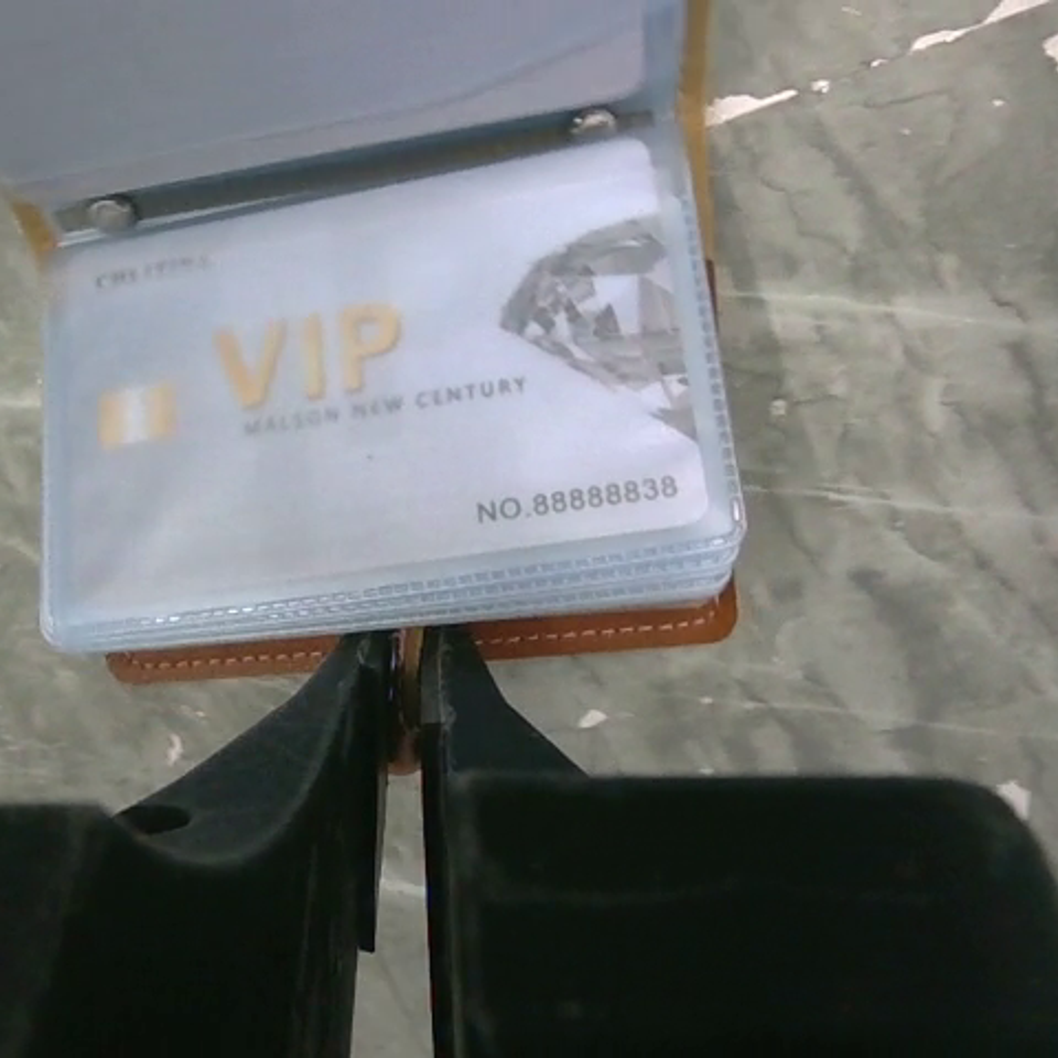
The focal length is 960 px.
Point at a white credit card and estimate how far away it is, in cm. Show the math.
Position in the image: (371, 391)
Opposite edges: (46, 451), (676, 331)
Span in pixels = √((676 − 46)² + (451 − 331)²) = 641 px
Physical span ≈ 8.6 cm
Distance from the camera = focal length × physical span ÷ span in pixels = 960 × 8.6 ÷ 641 = 12.9 cm
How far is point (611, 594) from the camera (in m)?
0.121
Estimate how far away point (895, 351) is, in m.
0.141
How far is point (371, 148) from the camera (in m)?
0.128
